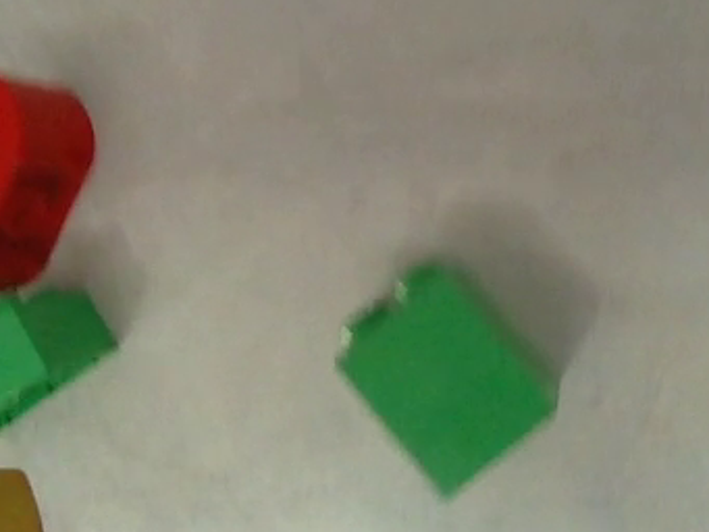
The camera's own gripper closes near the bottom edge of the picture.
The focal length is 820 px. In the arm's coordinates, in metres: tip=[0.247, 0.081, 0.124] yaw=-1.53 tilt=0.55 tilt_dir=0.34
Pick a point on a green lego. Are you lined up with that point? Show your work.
Green lego: at (452, 381)
Going straight down, the gripper lands at: (477, 392)
Gap right in the picture ≈ -0.005 m
Gap up in the picture ≈ 0.002 m
Picture right, in the arm's axes = (cos(yaw), sin(yaw)) = (cos(-1.53), sin(-1.53)) = (0.041, -0.999)
Picture up, in the arm's axes = (-sin(yaw), cos(yaw)) = (0.999, 0.041)
Move = gap right × picture right + gap up × picture up = -0.005 × (0.041, -0.999) + 0.002 × (0.999, 0.041) = (0.002, 0.005) m
Target = tip + move = (0.247, 0.081) + (0.002, 0.005) = (0.249, 0.086) m
Distance to move = √(0.002² + 0.005²) = 0.005 m
Lined up (within 0.02 m)? 0.005 < 0.02, so yes
